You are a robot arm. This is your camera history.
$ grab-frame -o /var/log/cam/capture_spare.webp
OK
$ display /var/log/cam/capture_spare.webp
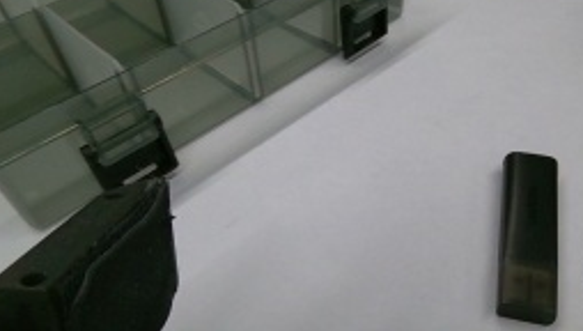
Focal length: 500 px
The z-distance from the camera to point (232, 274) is 16 centimetres.
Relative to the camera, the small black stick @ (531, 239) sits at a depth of 14 centimetres.
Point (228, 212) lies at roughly 17 centimetres from the camera.
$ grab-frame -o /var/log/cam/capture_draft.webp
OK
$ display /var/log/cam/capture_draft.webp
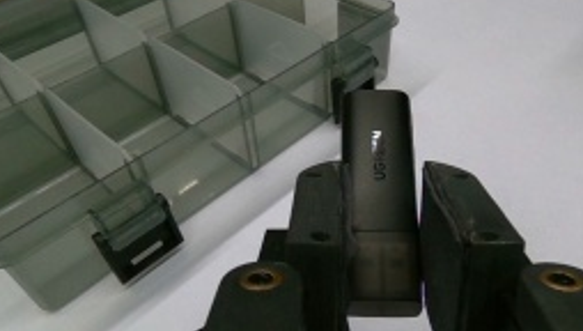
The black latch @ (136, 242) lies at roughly 18 centimetres from the camera.
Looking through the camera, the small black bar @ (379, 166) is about 10 centimetres away.
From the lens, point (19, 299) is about 19 centimetres away.
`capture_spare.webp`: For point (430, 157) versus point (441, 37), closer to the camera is point (430, 157).
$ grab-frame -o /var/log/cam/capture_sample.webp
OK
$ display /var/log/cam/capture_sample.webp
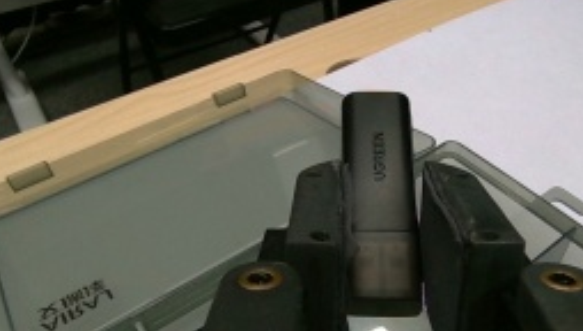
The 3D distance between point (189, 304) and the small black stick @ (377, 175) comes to 10 centimetres.
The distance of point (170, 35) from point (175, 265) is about 79 centimetres.
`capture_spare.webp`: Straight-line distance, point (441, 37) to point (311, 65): 7 centimetres.
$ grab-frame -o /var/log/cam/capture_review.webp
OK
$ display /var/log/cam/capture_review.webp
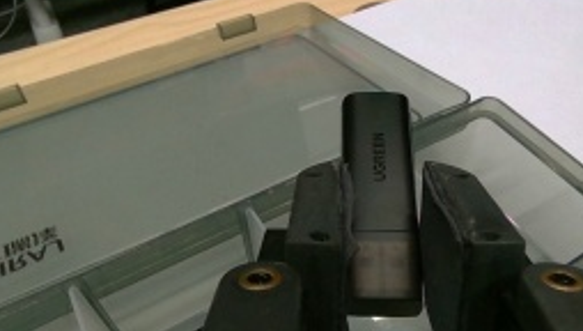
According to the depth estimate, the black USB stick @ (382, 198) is 10 centimetres from the camera.
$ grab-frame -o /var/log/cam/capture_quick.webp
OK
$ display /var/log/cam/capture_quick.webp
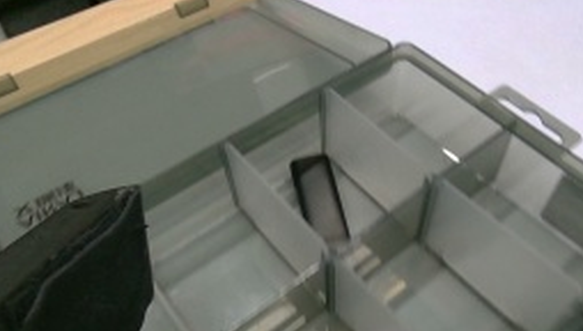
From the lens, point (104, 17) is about 36 centimetres away.
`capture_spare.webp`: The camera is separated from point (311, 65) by 23 centimetres.
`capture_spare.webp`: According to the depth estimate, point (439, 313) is 14 centimetres from the camera.
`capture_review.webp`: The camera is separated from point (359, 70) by 24 centimetres.
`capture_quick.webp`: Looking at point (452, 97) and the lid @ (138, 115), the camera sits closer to point (452, 97).
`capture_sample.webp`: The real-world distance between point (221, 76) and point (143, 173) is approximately 14 centimetres.
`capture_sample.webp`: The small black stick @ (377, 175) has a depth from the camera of 10 centimetres.
